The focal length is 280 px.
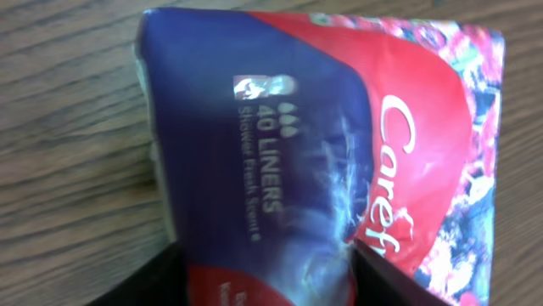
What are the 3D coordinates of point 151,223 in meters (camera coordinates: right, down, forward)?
(-0.055, 0.034, 0.128)

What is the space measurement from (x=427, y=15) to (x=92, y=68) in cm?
17.3

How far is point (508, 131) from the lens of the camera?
179 mm

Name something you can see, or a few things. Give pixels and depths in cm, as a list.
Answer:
- liner pack (280, 145): 7.7 cm

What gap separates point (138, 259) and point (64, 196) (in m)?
0.043

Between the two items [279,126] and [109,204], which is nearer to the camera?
[279,126]

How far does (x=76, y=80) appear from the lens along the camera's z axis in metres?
0.114

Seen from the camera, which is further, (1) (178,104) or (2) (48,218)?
(2) (48,218)

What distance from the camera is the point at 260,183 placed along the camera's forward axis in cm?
7.7

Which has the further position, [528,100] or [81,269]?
[528,100]

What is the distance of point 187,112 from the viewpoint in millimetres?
76

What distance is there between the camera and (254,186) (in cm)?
7.6

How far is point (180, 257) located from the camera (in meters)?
0.080

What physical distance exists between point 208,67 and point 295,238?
54 mm

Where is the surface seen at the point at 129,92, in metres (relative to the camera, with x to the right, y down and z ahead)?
(-0.061, -0.026, 0.120)

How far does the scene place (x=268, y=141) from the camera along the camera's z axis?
0.076m

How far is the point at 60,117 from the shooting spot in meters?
0.114

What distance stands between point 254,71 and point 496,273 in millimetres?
224
